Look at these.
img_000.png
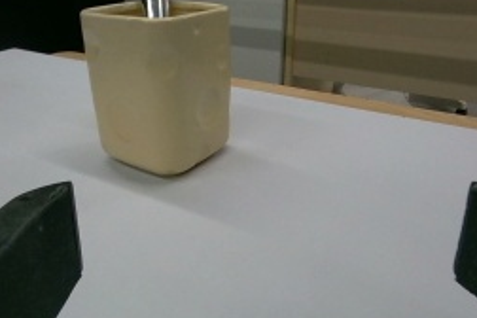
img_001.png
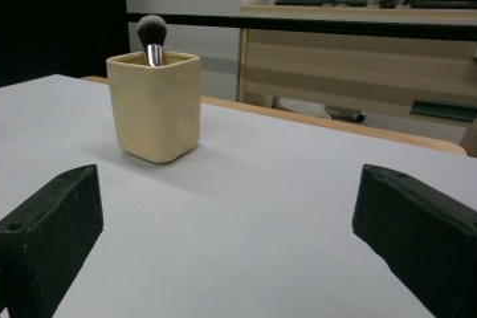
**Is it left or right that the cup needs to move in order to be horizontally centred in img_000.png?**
right

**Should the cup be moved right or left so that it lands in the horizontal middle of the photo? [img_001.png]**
right

